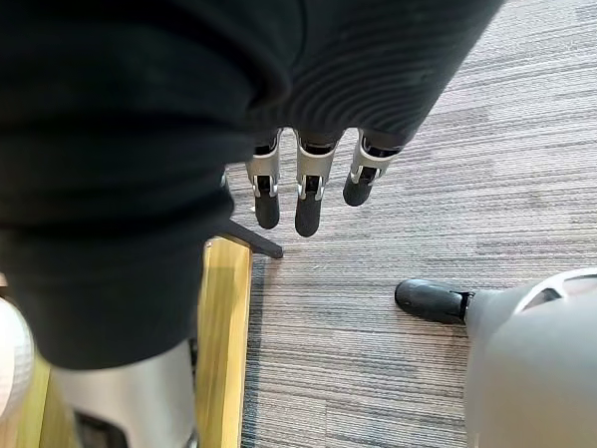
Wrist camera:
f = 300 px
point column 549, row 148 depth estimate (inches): 19.9
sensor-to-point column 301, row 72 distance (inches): 2.2
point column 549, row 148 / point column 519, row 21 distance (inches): 9.9
